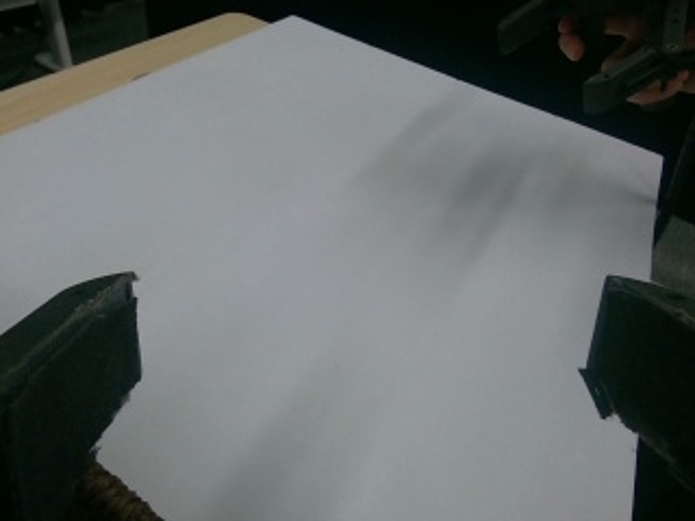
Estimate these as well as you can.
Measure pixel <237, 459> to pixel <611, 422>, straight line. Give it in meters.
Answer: The distance separating pixel <237, 459> and pixel <611, 422> is roughly 0.222 meters.
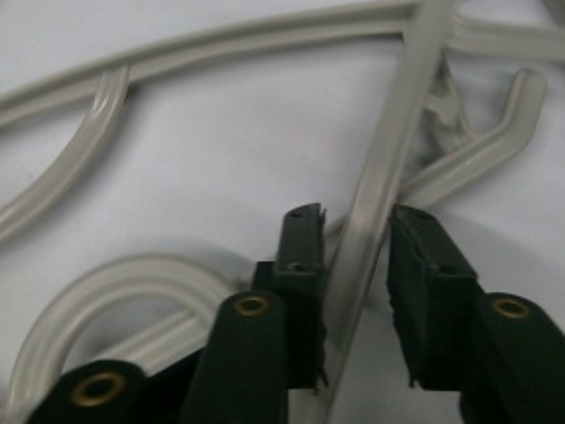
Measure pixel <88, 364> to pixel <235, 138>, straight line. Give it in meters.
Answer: The distance separating pixel <88, 364> and pixel <235, 138> is roughly 0.093 meters.
